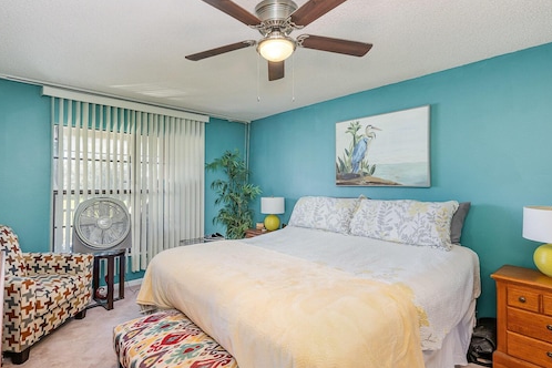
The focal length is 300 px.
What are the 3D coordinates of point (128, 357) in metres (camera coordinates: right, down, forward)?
(-0.81, 0.94, 1.58)

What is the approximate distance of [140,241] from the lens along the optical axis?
3833 mm

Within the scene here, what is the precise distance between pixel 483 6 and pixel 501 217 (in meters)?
1.69

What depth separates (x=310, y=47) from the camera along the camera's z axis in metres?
1.83

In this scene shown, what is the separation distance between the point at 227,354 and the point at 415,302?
102 centimetres

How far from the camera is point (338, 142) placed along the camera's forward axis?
3.79 metres

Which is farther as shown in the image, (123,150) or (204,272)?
(123,150)

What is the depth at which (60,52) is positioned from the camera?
93.1 inches

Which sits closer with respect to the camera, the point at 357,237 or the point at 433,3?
the point at 433,3

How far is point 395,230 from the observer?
280 centimetres

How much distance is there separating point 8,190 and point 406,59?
4113 mm

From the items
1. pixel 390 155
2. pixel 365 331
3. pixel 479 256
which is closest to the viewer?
pixel 365 331

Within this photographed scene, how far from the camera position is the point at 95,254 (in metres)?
3.05

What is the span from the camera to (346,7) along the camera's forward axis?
6.11 ft

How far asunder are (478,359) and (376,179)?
5.85 feet

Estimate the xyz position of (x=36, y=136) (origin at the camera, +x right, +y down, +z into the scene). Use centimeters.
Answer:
(-265, -52, 311)

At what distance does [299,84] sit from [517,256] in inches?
98.7

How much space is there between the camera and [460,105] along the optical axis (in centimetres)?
291

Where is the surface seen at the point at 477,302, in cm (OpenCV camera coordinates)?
(174, 103, 275)

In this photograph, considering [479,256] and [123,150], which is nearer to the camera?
[479,256]

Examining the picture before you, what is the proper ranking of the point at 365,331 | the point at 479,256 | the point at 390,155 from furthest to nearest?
the point at 390,155 → the point at 479,256 → the point at 365,331

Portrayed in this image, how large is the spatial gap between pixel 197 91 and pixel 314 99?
148cm

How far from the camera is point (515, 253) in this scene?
8.52 feet
